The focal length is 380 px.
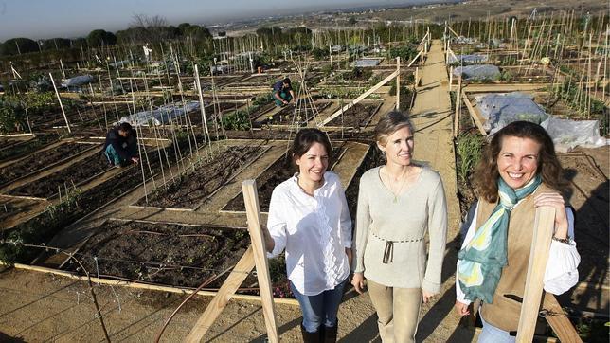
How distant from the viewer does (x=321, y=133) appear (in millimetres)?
2010

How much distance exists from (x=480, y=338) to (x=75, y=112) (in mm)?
12730

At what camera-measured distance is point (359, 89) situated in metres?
10.7

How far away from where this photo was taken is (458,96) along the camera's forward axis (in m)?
6.59

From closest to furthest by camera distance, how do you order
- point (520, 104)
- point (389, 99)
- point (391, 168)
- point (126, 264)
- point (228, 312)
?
point (391, 168) → point (228, 312) → point (126, 264) → point (520, 104) → point (389, 99)

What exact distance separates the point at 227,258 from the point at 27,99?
39.0ft

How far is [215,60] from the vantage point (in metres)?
18.9

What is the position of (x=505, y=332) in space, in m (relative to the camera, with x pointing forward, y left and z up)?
(1.77, -0.93, -0.75)

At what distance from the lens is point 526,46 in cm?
1412

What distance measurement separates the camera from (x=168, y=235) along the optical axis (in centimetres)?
463

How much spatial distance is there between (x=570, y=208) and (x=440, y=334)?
173cm

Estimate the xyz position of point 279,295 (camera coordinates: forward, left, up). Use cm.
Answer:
(340, 22, -110)

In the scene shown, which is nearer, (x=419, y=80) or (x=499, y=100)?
(x=499, y=100)

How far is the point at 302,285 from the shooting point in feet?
6.86

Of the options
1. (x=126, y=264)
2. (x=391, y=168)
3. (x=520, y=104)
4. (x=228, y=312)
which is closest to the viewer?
(x=391, y=168)

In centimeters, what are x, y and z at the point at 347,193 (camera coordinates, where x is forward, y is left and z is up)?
(511, -56, -30)

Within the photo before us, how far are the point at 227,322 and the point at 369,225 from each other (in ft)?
5.96

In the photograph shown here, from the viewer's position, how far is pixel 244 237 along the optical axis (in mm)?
4477

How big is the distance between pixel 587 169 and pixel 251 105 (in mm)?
7687

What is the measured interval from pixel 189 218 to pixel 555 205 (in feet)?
14.5

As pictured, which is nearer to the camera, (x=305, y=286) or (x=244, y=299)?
(x=305, y=286)

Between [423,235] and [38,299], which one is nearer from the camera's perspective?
[423,235]

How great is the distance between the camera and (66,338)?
3.17 m
